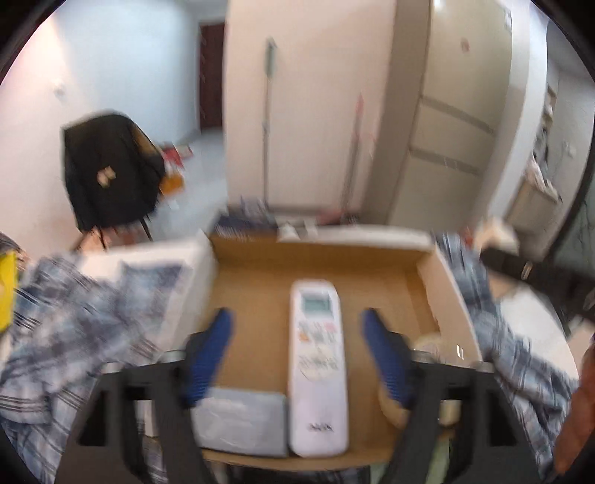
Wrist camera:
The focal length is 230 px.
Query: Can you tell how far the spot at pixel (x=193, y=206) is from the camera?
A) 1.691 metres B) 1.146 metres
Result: A
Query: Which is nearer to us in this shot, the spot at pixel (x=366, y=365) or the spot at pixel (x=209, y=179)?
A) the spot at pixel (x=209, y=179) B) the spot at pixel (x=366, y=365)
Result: B
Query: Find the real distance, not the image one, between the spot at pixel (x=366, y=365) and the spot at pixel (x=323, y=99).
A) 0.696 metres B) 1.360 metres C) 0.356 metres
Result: B
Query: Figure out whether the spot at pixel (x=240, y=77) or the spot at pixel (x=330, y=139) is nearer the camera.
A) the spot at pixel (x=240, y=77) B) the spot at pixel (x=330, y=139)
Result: A
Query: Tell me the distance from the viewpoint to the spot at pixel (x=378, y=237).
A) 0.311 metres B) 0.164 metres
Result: A
